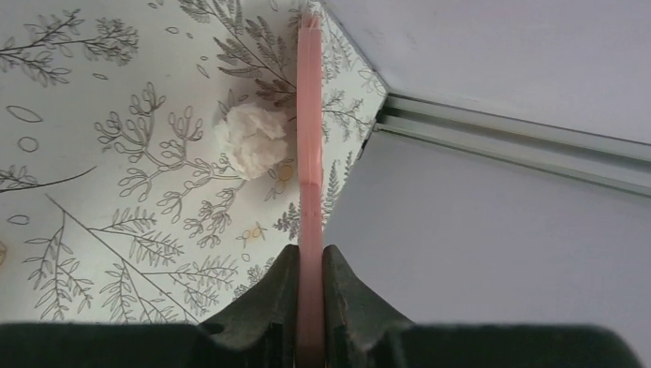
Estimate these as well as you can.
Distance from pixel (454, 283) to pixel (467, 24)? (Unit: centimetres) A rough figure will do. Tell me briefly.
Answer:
The straight-line distance between pixel (467, 24) and pixel (454, 283) is 19cm.
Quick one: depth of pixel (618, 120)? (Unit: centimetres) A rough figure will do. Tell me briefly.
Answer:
Pixel (618, 120) is at a depth of 25cm.
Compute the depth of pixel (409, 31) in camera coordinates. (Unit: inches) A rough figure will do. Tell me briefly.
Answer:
The distance between the lens and pixel (409, 31) is 10in.
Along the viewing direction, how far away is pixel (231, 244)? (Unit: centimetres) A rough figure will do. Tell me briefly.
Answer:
Looking through the camera, pixel (231, 244) is about 25cm away.
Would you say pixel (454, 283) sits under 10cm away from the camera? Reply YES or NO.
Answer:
NO.
